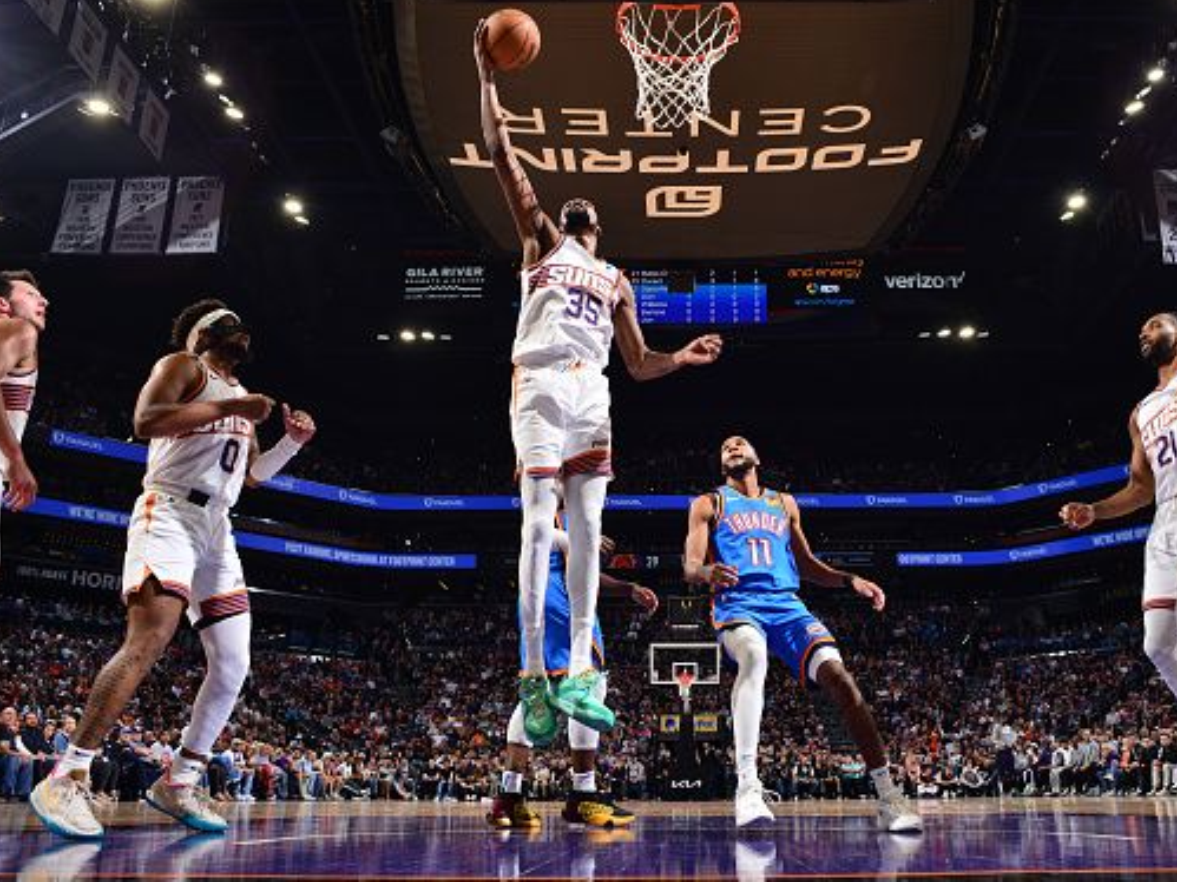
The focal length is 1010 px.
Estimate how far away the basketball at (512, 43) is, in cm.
462.9
